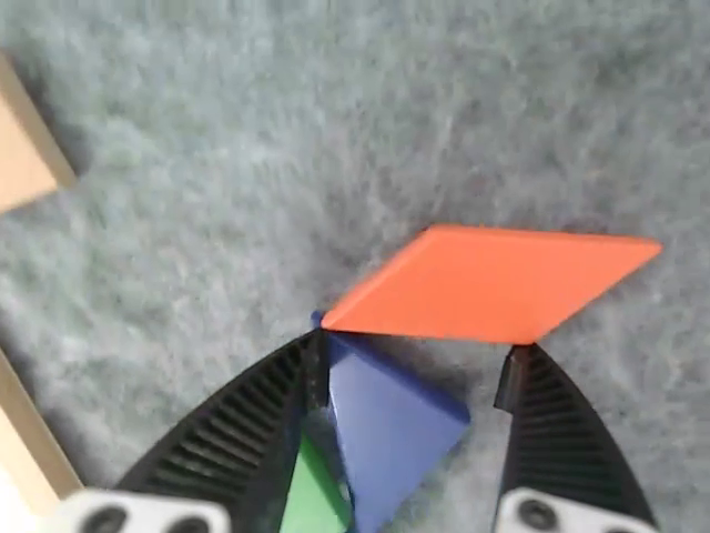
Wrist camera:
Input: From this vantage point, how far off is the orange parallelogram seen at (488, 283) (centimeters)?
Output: ~10.6 cm.
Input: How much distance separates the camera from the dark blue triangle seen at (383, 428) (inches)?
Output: ~5.0 in.
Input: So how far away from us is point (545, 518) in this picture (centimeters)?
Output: ~7.2 cm.
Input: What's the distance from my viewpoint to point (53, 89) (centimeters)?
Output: ~11.2 cm.
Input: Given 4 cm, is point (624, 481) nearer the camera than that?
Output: No.
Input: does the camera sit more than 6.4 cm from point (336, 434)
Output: Yes.
